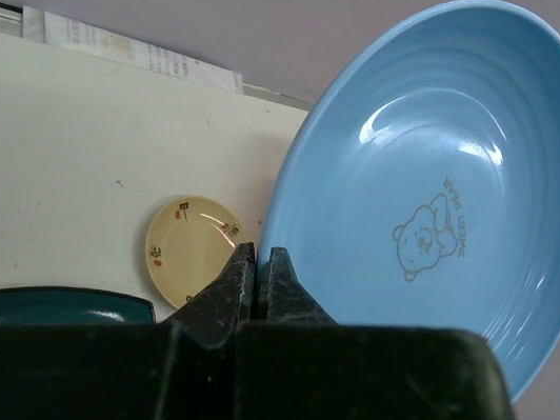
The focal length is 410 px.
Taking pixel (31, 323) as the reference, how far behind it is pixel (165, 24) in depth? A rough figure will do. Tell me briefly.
Something like 204 mm.
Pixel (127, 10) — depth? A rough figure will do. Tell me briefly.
Somewhere near 525 mm.
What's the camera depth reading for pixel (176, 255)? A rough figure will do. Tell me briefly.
Close to 495 mm.
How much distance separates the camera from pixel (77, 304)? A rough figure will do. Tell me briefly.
The camera is 388 mm from pixel (77, 304).
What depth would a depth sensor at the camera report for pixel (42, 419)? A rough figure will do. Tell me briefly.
It's roughly 30 mm from the lens.
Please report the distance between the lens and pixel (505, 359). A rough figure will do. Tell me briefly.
About 220 mm from the camera.
